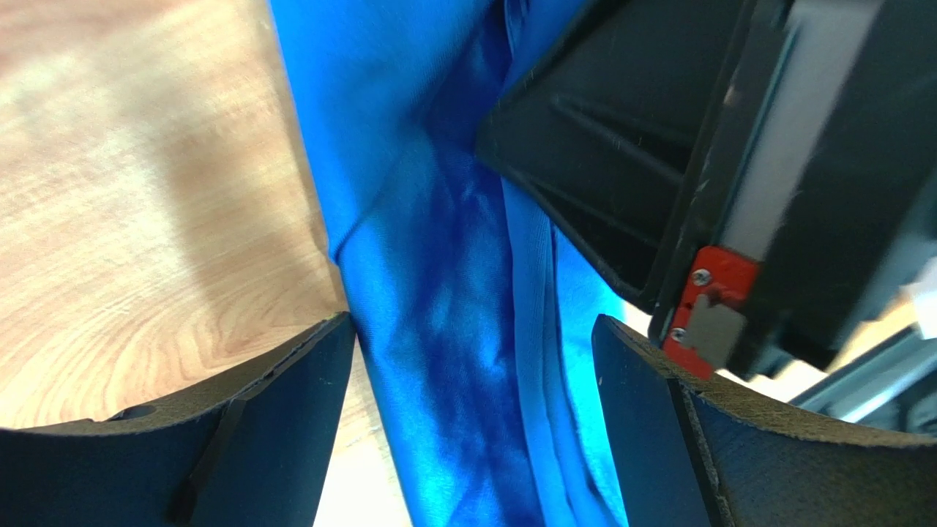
How far off are the gripper fingertips from the blue cloth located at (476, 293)? 0.016 meters
